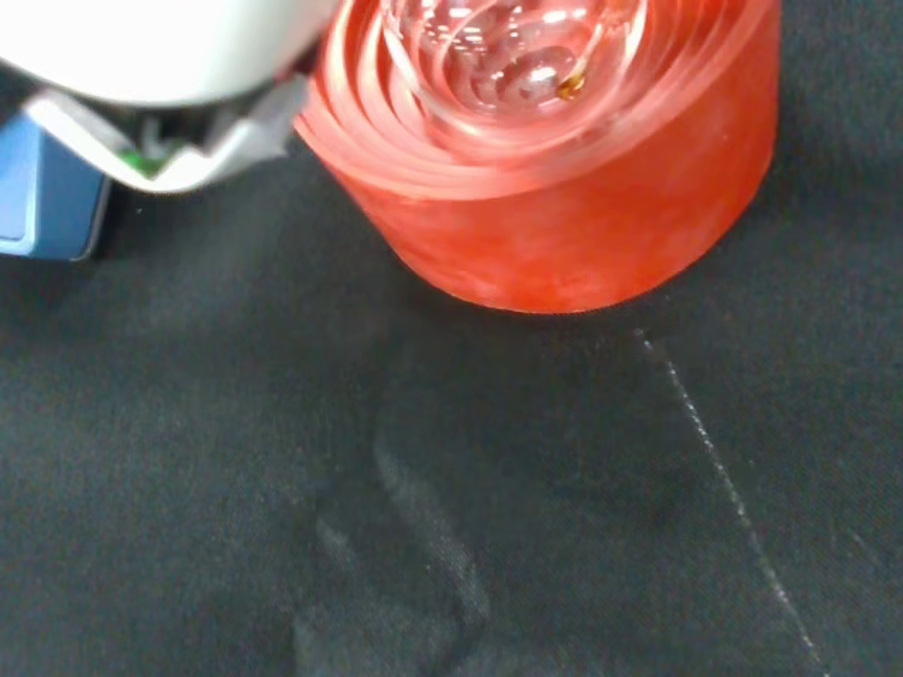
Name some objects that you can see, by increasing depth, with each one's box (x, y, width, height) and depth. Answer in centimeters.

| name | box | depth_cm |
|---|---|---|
| red plastic container | [296, 0, 484, 313] | 14.7 |
| clear glass bowl | [381, 0, 265, 157] | 15.8 |
| blue box | [0, 116, 110, 144] | 19.9 |

